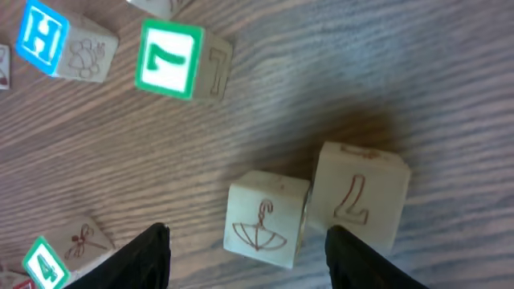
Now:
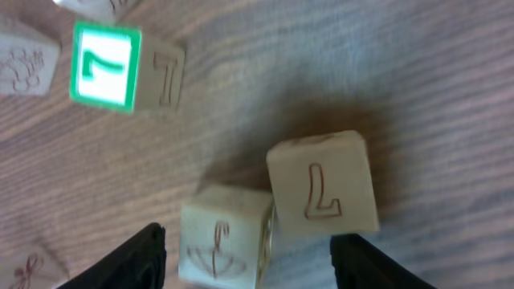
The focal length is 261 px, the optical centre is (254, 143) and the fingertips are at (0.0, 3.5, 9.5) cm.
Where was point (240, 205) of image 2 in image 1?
[281, 188]
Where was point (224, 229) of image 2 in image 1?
[268, 208]
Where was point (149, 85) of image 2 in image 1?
[205, 77]
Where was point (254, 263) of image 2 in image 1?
[294, 240]
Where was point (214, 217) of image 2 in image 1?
[259, 196]
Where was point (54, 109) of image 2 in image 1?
[109, 95]
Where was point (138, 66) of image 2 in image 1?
[198, 61]
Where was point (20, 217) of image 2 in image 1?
[73, 190]
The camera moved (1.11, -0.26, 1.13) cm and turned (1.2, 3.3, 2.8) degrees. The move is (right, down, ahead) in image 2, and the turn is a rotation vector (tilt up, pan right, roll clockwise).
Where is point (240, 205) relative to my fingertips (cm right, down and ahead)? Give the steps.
In image 1: (281, 188)
Lens distortion: small
Without the rotation = (281, 188) rotated by (-1.2, -3.3, -2.8) degrees = (268, 192)
Parallax in x = 268 - 240 = 28 px
Pixels from centre = 268 - 254 = 14 px
Depth = (focal length * move right - pixels from centre * move ahead) / parallax = (261 * 1.11 - 14 * 1.13) / 28 = (289.71 - 15.82) / 28 = 273.89 / 28 = 9.8 cm
Right of the camera = (x - centre x) * depth / focal length = (240 - 254) * 9.8 / 261 = -0.5 cm
Down from the camera = (y - centre y) * depth / focal length = (205 - 143) * 9.8 / 261 = 2.3 cm
From the fingertips = (right, down, depth) - fingertips = (-0.5, 2.3, 9.8) - (0.0, 3.5, 9.5) = (-0.5, -1.2, 0.3) cm
Between the fingers? maybe
